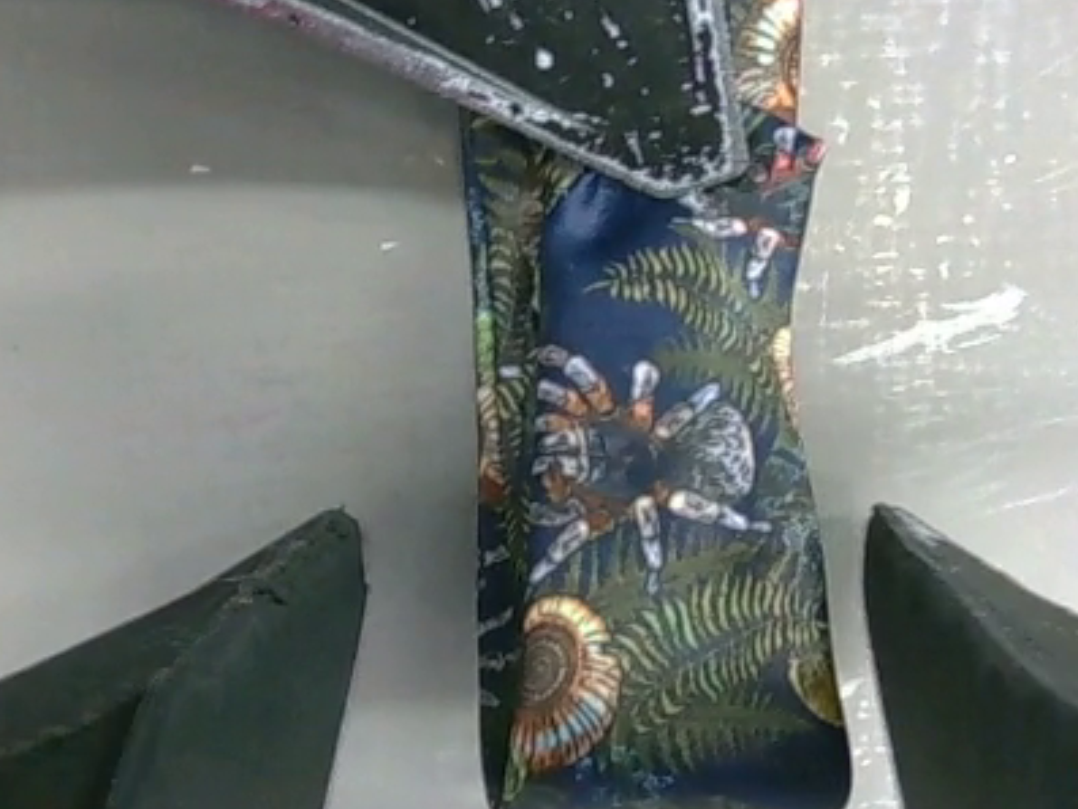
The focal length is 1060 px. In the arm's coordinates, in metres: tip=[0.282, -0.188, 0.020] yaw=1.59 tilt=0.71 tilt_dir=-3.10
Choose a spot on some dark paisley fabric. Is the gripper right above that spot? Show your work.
Dark paisley fabric: pixel (658, 677)
Going straight down, the gripper lands at: (610, 537)
Gap right in the picture ~ 0.007 m
Gap up in the picture ~ -0.008 m
Picture right, in the arm's axes = (cos(yaw), sin(yaw)) = (cos(1.59), sin(1.59)) = (-0.019, 1.000)
Picture up, in the arm's axes = (-sin(yaw), cos(yaw)) = (-1.000, -0.019)
Move = gap right * picture right + gap up * picture up = 0.007 * (-0.019, 1.000) + (-0.008) * (-1.000, -0.019) = (0.008, 0.007) m
Target = tip + move = (0.282, -0.188) + (0.008, 0.007) = (0.290, -0.181) m
Length of the move = sqrt(0.008**2 + 0.007**2) = 0.011 m
Lined up (within 0.02 m)? 0.011 < 0.02, so yes
